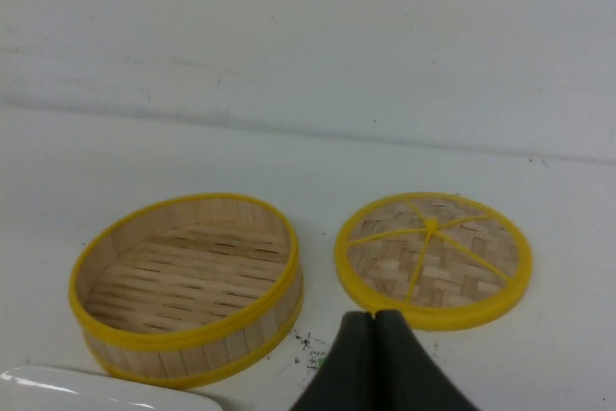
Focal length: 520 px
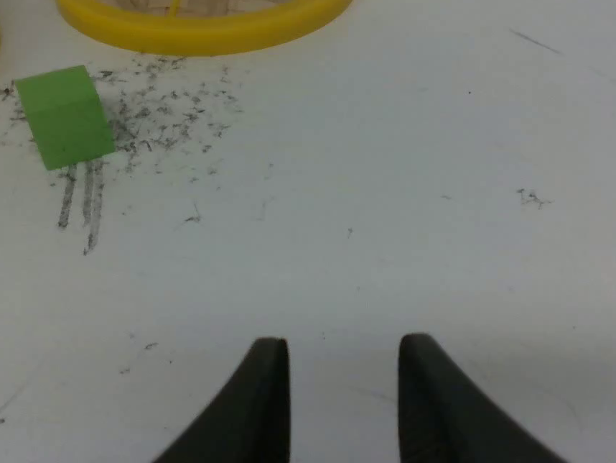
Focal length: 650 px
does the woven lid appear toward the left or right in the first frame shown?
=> right
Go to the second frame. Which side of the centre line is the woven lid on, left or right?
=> left
